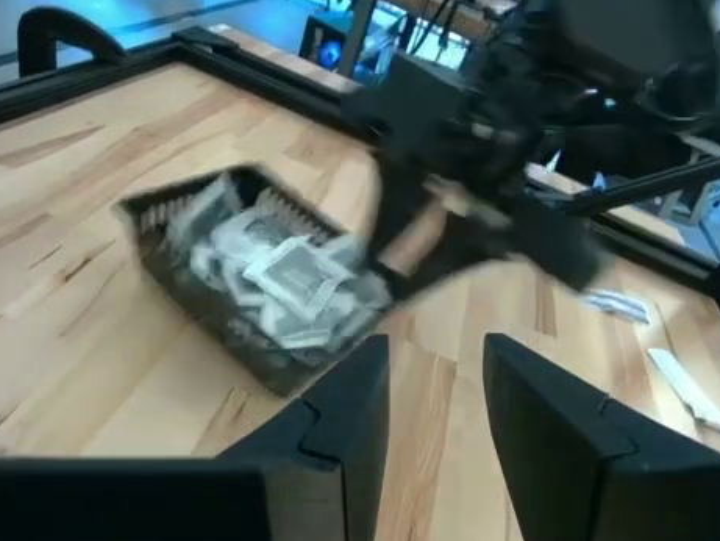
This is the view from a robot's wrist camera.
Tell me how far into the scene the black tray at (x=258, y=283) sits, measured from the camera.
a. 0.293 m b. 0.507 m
a.
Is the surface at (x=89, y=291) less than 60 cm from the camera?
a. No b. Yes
b.
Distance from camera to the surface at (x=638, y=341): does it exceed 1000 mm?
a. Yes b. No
b.
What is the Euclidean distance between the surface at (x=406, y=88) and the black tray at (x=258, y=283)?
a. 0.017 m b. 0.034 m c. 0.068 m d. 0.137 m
d.
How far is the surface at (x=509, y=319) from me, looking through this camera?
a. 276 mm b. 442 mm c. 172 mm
b.
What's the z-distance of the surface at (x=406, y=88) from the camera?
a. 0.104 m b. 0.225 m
b.
